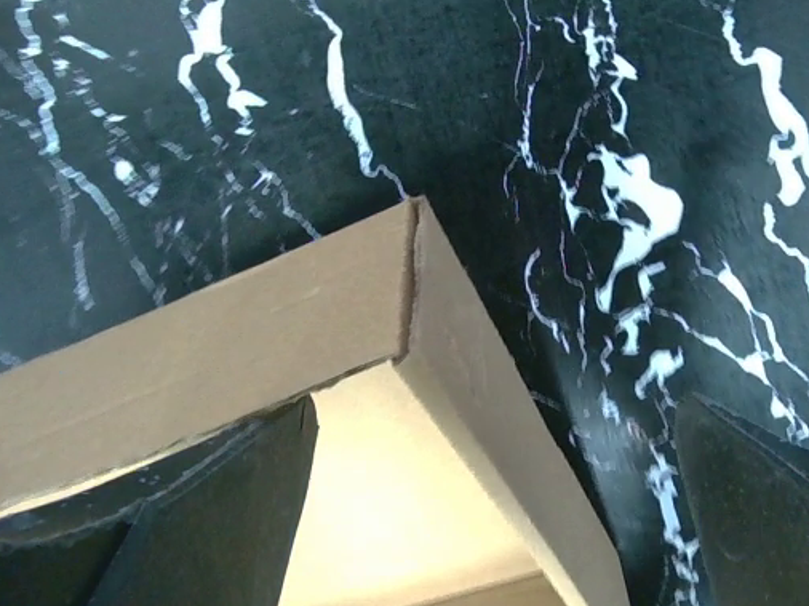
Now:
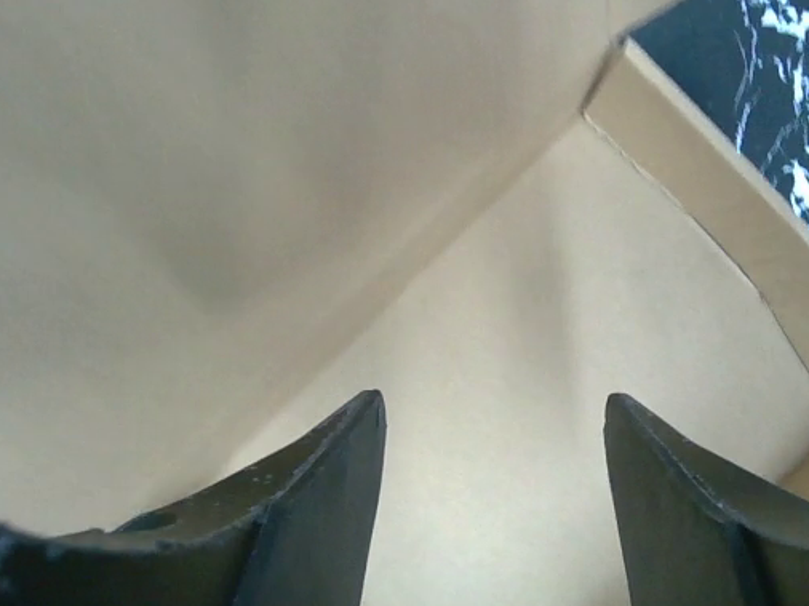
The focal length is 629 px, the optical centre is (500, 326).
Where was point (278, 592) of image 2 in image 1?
on the gripper
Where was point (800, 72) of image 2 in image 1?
[592, 31]
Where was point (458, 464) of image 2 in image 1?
hidden
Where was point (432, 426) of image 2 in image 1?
hidden
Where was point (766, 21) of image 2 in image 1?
out of view
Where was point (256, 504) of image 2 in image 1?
on the gripper
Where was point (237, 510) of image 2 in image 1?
on the gripper
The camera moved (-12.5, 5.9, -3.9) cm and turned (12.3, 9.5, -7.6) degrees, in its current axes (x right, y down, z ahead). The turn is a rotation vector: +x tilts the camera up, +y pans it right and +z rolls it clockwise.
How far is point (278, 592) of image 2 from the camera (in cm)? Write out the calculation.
In image 1: it moves with the camera, so can't triangulate
Estimated depth: about 7.8 cm
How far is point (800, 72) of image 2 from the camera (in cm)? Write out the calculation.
In image 1: (592, 31)
Lens distortion: small
Without the rotation = (592, 31) rotated by (-12.3, -9.5, 7.6) degrees = (511, 192)
Disparity in x = 511 - 800 = -289 px
Pixels from centre = 511 - 500 = 11 px
Depth = (focal length * move right - pixels from centre * move ahead) / disparity = (629 * (-12.5) - 11 * (-3.9)) / (-289) = (-7862.5 - (-42.9)) / (-289) = -7819.6 / (-289) = 27.1 cm
